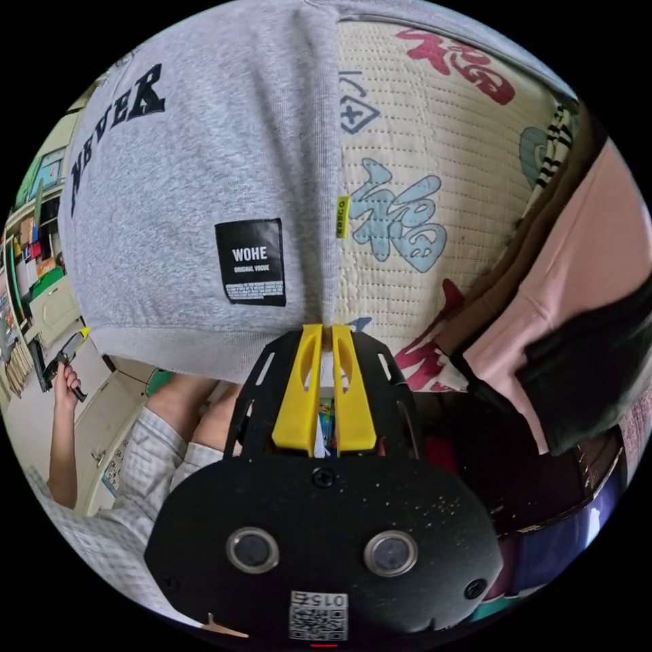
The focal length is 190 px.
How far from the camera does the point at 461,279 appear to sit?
18.7 cm

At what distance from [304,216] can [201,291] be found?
0.15 metres

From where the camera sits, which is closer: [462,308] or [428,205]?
[428,205]

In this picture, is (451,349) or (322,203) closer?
(322,203)

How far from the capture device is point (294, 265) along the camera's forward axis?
186 mm

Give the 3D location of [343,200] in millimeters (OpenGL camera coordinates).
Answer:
(13, 119, -150)

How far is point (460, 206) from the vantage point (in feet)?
0.47

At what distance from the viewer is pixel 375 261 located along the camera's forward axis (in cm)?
18.3

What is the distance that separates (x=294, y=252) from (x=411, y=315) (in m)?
0.15

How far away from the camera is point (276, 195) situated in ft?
0.48

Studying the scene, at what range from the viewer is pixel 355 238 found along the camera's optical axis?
172 millimetres

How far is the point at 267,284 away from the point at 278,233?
5.5 cm

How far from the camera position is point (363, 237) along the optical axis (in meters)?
0.17

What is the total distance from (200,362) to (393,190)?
12.90 inches

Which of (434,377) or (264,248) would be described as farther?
(434,377)

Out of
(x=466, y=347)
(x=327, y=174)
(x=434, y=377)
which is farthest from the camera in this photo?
(x=434, y=377)

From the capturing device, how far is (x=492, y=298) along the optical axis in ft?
0.51

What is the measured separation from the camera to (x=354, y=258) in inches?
7.28

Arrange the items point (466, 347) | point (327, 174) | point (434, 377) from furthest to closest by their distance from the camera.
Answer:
point (434, 377) > point (466, 347) > point (327, 174)

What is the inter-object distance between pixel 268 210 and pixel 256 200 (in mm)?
17

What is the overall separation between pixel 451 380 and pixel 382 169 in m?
0.27

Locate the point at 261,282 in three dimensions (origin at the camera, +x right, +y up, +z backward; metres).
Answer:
(-0.073, 0.053, -0.197)

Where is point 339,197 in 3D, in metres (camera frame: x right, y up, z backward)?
(0.009, 0.120, -0.148)
